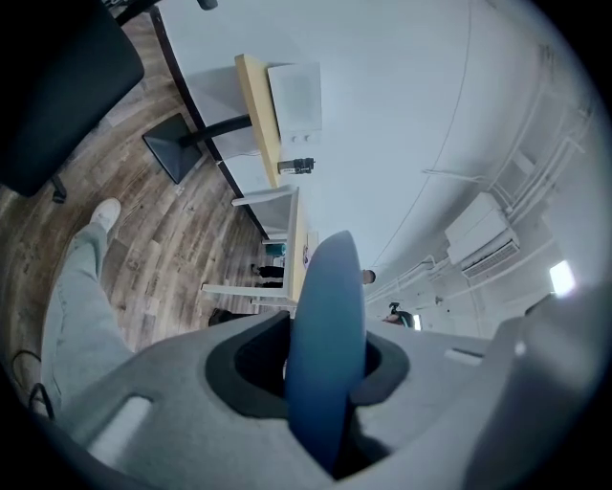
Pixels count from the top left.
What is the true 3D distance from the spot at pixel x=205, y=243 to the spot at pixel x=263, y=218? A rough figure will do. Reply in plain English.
Looks like 0.9 m.
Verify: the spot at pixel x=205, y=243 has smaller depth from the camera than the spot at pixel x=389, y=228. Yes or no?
yes
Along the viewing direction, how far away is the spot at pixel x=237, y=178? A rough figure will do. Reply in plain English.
The spot at pixel x=237, y=178 sits about 1.3 m away.
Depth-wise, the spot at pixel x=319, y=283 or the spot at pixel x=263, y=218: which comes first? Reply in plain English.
The spot at pixel x=319, y=283, it seems.
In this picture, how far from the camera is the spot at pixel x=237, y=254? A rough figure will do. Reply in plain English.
That's 1.5 m.
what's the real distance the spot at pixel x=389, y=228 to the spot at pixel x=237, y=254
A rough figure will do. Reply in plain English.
It comes to 2.2 m.
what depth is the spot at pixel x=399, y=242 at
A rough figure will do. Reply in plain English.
The camera is 2.6 m from the spot at pixel x=399, y=242.
